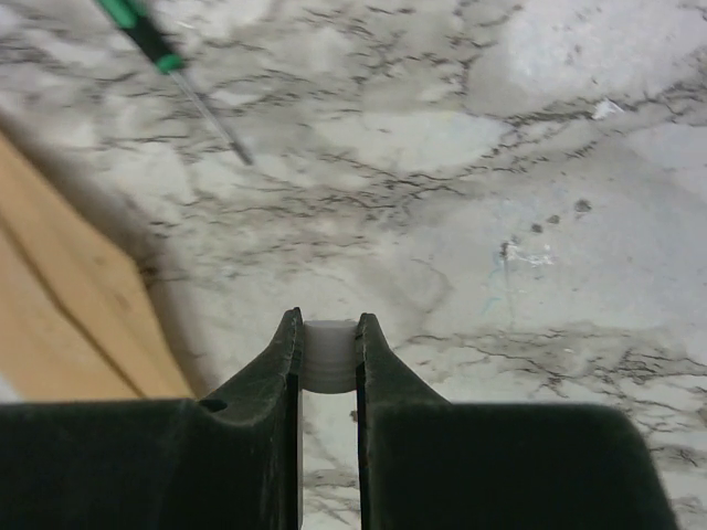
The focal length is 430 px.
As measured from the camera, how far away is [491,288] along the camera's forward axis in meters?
0.197

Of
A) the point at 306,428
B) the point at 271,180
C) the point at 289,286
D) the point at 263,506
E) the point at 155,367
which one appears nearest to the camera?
the point at 263,506

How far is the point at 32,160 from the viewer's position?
0.216 m

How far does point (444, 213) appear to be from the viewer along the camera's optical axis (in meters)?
0.188

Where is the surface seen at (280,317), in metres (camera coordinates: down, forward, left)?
(0.026, 0.225, 0.040)

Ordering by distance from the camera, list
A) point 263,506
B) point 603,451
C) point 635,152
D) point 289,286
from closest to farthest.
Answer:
point 603,451 < point 263,506 < point 635,152 < point 289,286

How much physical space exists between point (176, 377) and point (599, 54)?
9.90 inches

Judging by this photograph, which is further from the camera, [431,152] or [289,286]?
[289,286]

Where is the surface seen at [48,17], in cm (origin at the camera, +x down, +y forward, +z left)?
(-10.9, 18.6, 13.4)

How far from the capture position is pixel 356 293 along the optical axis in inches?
8.31

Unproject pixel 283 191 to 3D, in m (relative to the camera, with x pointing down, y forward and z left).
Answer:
(-0.035, 0.197, 0.033)

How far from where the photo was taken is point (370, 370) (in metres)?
0.094

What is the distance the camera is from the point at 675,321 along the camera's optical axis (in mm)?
187

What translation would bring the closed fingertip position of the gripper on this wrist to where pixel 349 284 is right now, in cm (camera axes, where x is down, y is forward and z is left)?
(-1.2, 6.1, -0.2)

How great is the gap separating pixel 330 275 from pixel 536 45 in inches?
5.00

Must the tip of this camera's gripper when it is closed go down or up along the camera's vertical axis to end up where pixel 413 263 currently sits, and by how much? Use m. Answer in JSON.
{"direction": "up", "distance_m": 0.022}

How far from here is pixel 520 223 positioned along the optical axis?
183 millimetres

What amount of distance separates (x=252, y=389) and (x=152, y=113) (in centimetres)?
16.1

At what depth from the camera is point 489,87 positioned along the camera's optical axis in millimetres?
165

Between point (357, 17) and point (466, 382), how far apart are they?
17.3 cm

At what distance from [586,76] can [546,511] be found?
0.562 feet

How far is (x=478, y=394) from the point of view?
221 millimetres

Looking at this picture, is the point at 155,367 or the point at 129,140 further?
the point at 155,367

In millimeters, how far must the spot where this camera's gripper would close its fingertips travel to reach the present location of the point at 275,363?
53

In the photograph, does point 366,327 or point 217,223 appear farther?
point 217,223

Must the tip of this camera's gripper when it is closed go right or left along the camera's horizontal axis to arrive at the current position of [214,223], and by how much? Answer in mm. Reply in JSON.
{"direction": "left", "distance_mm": 63}

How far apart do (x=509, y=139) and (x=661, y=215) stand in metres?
0.068
